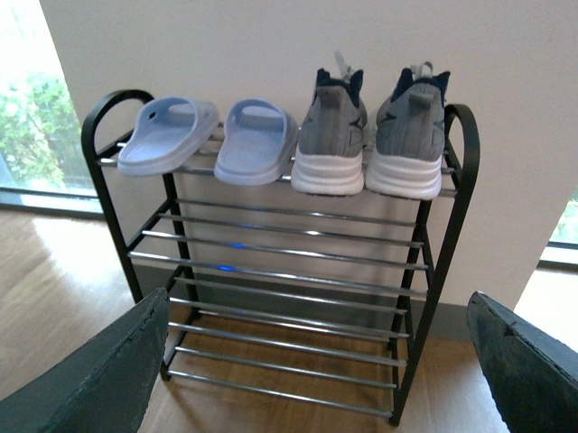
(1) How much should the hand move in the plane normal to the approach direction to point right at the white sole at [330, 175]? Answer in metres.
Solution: Go 0.034 metres right and 0.078 metres down.
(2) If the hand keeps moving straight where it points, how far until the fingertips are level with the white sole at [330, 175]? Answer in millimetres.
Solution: Approx. 273 millimetres.
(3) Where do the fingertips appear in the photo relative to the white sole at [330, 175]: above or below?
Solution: In the photo, the fingertips are below the white sole at [330, 175].
